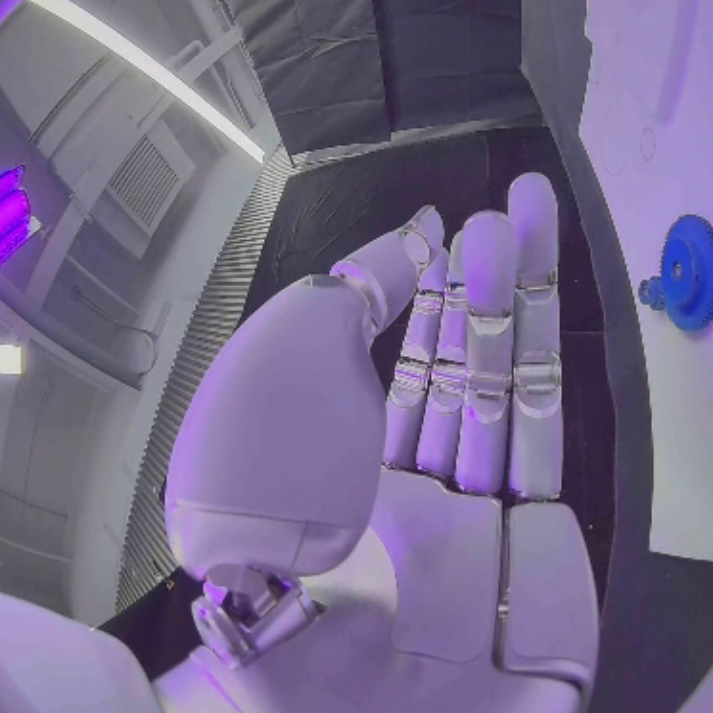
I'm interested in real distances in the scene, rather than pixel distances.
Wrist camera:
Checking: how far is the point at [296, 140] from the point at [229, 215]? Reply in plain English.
64.2 centimeters
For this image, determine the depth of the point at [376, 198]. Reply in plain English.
Close to 99.5 centimeters.
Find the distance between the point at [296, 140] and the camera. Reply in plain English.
It's 120.2 centimeters away.
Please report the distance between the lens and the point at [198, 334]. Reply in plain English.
It's about 117.4 centimeters away.
